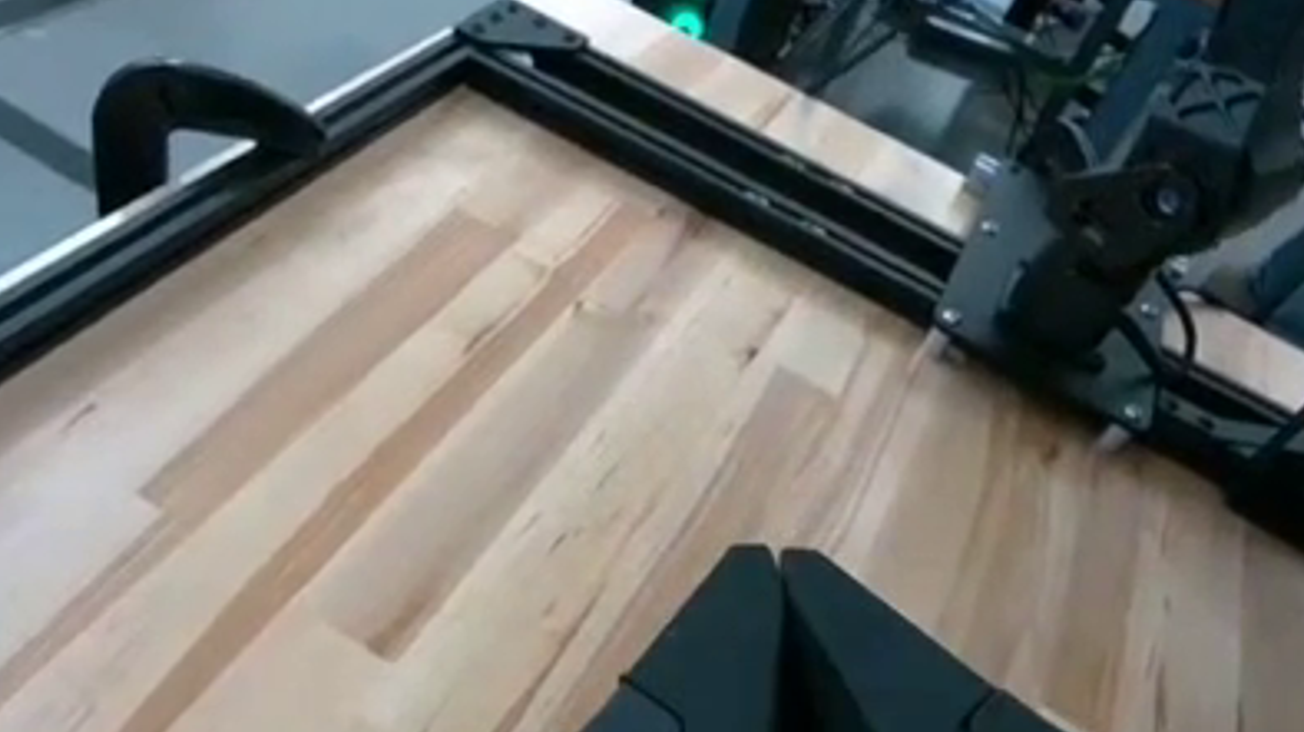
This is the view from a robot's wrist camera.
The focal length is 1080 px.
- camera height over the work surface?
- 340 millimeters.
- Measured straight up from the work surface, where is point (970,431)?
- 0 millimeters.
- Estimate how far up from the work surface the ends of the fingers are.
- 255 millimeters.
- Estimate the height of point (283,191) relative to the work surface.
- 0 millimeters.
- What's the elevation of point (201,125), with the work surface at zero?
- 23 millimeters.
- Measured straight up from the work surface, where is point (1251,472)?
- 19 millimeters.
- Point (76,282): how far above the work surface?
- 15 millimeters.
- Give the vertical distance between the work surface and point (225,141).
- 17 millimeters.
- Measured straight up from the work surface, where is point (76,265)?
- 15 millimeters.
